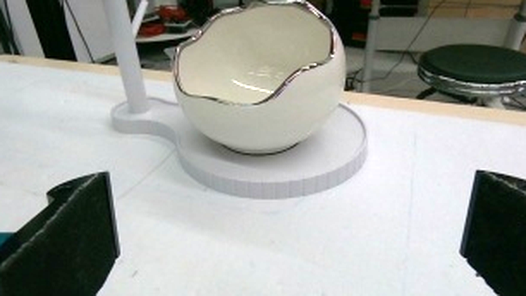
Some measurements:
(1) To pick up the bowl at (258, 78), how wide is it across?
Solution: 123 mm wide.
